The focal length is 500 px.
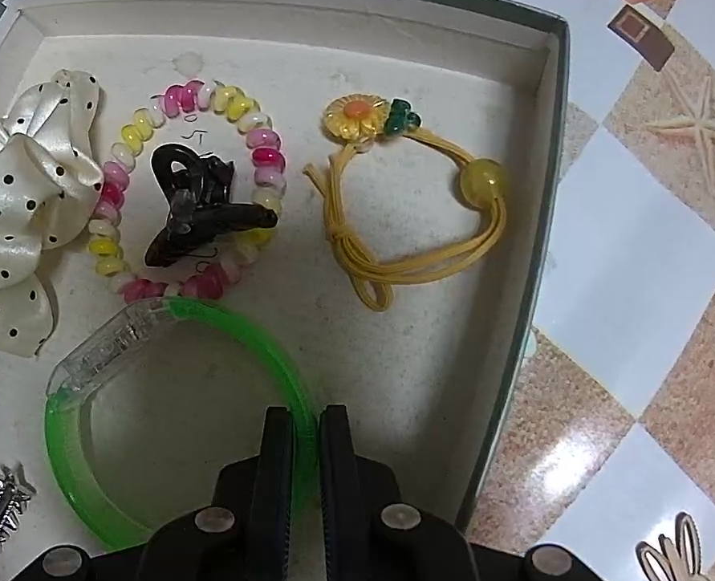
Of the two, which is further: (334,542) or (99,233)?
(99,233)

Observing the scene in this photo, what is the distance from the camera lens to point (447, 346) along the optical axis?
5.06 inches

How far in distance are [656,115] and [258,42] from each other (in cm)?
13.7

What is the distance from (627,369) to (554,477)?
0.04 meters

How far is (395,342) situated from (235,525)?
71mm

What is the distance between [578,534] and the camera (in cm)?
12.1

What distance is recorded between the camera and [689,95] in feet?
0.45

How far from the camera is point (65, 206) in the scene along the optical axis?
0.389 feet

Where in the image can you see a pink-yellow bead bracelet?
(265, 158)

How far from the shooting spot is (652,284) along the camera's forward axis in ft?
0.43

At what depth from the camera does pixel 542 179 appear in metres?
0.11

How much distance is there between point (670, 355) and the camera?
0.415 feet

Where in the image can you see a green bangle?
(74, 473)

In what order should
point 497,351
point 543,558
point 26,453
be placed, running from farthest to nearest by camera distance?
point 26,453 → point 497,351 → point 543,558

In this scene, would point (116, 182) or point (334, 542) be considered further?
point (116, 182)

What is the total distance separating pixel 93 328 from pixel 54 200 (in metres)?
0.04

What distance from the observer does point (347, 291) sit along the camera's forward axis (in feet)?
0.44

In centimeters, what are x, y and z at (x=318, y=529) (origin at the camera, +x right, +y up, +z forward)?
(-1.0, -6.5, 12.4)

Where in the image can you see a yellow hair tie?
(419, 200)

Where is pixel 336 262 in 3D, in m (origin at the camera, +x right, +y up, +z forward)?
(-0.006, 0.008, 0.134)
